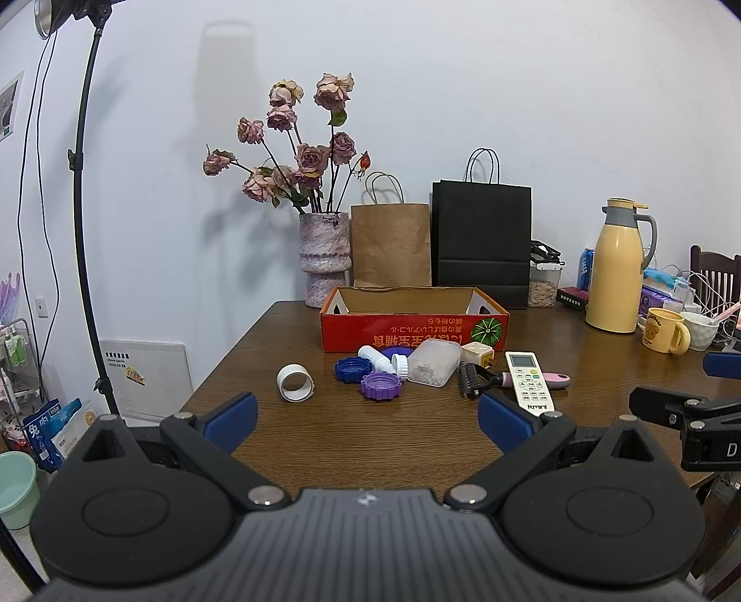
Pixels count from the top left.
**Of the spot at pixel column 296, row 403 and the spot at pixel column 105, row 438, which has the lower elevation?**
spot at pixel column 296, row 403

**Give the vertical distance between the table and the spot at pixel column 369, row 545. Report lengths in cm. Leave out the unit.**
19.1

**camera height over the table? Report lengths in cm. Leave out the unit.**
24.0

